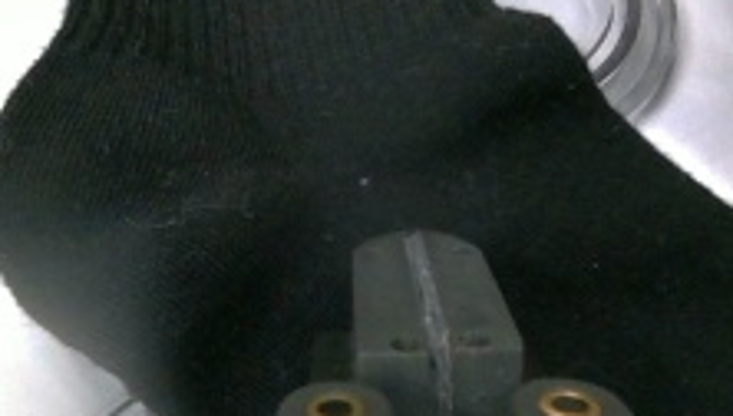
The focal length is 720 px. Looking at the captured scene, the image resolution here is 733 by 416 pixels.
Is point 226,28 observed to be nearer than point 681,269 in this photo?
No

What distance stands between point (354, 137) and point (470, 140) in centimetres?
1.7

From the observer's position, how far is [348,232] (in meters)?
0.099

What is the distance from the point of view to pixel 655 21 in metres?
0.134

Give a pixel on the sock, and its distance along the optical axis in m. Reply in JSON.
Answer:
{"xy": [279, 104], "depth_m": 0.109}

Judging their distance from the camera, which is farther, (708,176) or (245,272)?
(708,176)

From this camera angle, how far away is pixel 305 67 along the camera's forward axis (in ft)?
0.367

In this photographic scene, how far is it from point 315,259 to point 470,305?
0.029m

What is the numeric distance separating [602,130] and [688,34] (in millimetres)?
42

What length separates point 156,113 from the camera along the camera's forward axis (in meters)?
0.105

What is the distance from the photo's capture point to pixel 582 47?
13.3cm

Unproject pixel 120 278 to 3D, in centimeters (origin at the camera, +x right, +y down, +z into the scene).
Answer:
(-3.1, 0.9, 9.1)

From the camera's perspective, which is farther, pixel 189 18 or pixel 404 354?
pixel 189 18

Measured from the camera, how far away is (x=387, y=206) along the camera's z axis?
10.1cm

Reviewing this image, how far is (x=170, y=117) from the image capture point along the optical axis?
0.346 ft

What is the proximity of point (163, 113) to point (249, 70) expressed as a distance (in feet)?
0.050

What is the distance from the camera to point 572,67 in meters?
0.108

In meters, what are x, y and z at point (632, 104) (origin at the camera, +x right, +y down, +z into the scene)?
(0.046, -0.018, 0.127)
